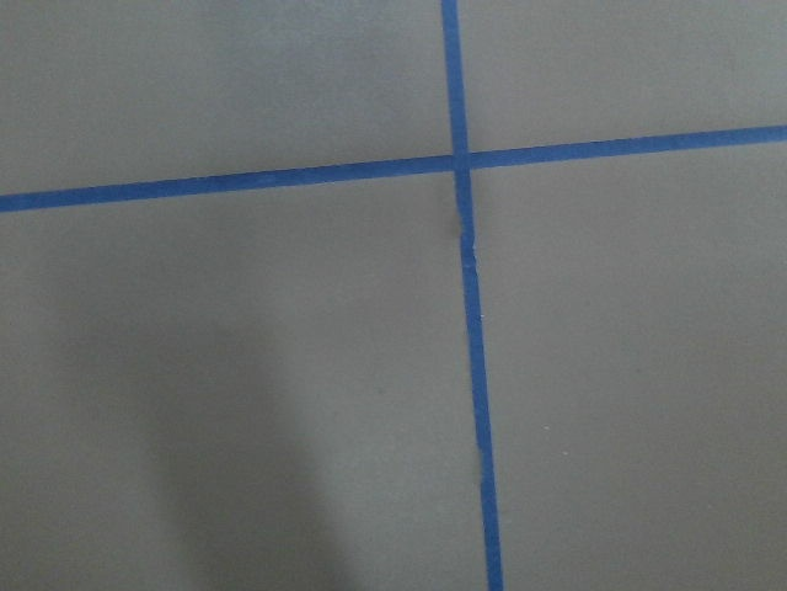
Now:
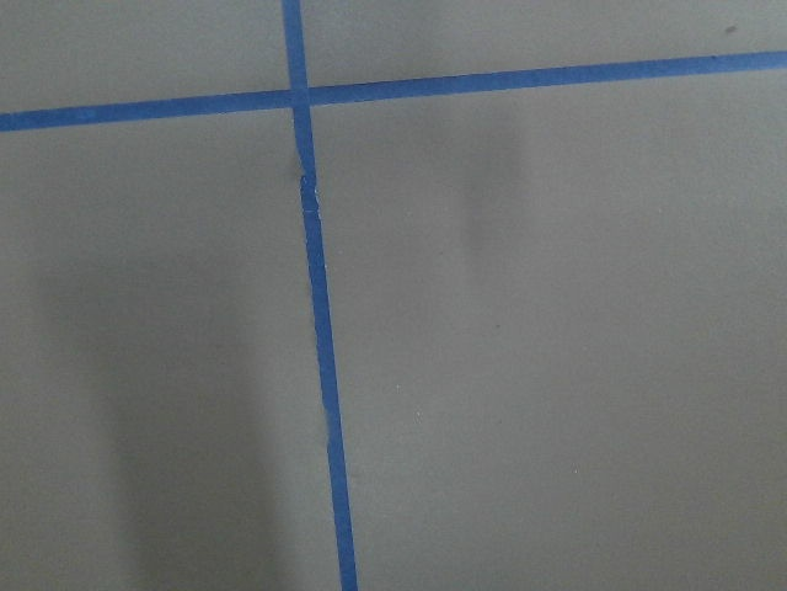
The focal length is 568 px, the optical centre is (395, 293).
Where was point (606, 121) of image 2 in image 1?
[737, 182]
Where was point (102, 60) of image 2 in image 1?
[283, 129]
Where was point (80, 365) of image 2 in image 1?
[254, 409]
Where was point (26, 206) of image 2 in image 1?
[209, 261]
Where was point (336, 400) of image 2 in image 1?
[489, 441]
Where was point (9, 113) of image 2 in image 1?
[196, 177]
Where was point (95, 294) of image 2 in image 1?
[270, 343]
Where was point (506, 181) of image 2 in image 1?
[646, 237]
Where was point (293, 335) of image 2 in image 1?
[451, 380]
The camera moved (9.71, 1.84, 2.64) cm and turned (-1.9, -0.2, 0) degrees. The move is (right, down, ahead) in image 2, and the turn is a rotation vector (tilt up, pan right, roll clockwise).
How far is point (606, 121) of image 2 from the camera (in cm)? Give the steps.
In image 1: (737, 182)
Lens distortion: small
With the camera's turn undone = (737, 182) rotated by (1.9, 0.2, 0) degrees = (742, 162)
Disparity in x = 742 - 606 = 136 px
Pixels from centre = 742 - 395 = 347 px
Depth = (focal length * move right - pixels from centre * move ahead) / disparity = (568 * 9.71 - 347 * 2.64) / 136 = (5515.28 - 916.08) / 136 = 4599.2 / 136 = 33.8 cm
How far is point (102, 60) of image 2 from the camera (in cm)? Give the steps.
In image 1: (283, 129)
Lens distortion: small
With the camera's turn undone = (283, 129) rotated by (1.9, 0.2, 0) degrees = (284, 109)
Disparity in x = 284 - 102 = 182 px
Pixels from centre = 284 - 395 = -111 px
Depth = (focal length * move right - pixels from centre * move ahead) / disparity = (568 * 9.71 - (-111) * 2.64) / 182 = (5515.28 - (-293.04)) / 182 = 5808.32 / 182 = 31.9 cm
